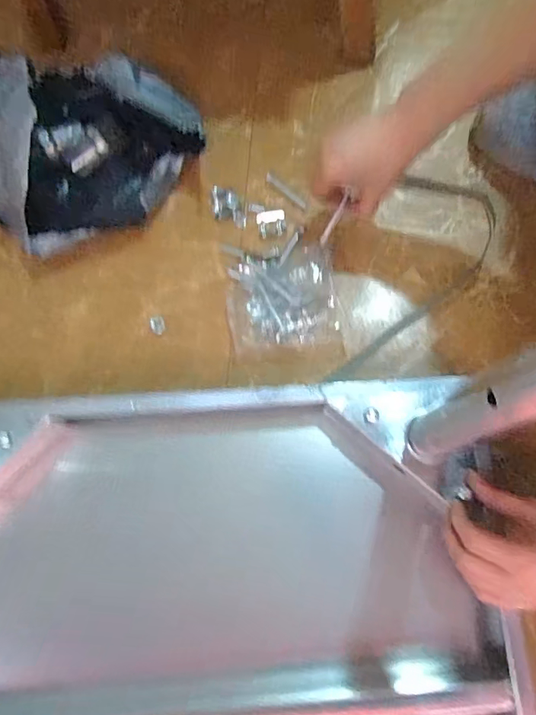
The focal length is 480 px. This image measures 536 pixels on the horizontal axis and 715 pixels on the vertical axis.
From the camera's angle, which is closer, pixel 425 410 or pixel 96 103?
pixel 425 410

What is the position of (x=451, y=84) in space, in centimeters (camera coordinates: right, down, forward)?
(15.0, -22.3, 37.6)

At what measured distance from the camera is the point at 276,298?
47.0 centimetres

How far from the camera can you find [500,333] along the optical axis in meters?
0.444

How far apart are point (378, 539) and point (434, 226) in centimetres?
32.1

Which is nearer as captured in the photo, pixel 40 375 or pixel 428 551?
pixel 428 551

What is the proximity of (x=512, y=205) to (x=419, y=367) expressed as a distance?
213 mm

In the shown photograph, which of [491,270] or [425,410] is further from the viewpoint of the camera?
[491,270]

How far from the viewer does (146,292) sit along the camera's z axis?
19.40 inches

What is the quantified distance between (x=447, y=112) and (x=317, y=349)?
22.9 cm

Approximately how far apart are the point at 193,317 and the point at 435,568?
1.066 feet

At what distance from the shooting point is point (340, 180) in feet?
1.346

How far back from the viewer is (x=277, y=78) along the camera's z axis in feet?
2.048

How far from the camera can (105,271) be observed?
0.501m

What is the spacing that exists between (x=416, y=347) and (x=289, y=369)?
0.410ft

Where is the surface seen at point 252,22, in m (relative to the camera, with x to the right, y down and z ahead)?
(-0.017, -0.401, 0.569)

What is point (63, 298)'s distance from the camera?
49.9 cm

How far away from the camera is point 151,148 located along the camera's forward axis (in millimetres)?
505

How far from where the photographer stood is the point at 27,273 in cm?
50.6

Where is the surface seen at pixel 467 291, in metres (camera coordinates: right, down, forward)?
(0.201, -0.067, 0.464)

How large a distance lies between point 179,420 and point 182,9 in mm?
478
